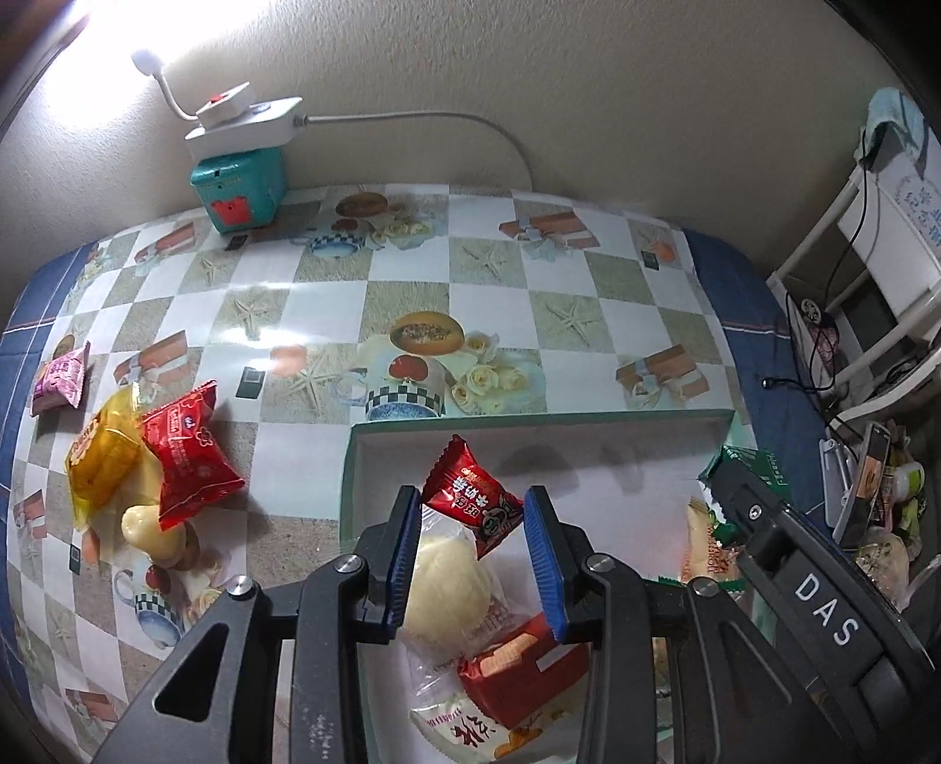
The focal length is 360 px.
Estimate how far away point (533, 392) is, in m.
0.25
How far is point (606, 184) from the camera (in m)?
0.34
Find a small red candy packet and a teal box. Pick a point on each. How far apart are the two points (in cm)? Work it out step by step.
Small red candy packet: at (459, 489), depth ≈ 11.9 cm
Teal box: at (240, 189), depth ≈ 23.4 cm
Difference across the image ≈ 30.0 cm
Depth difference = 23.4 − 11.9 = 11.5 cm
Distance = √(difference across the image² + depth difference²) = √(30.0² + 11.5²) = 32.1 cm
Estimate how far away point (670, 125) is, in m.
0.26
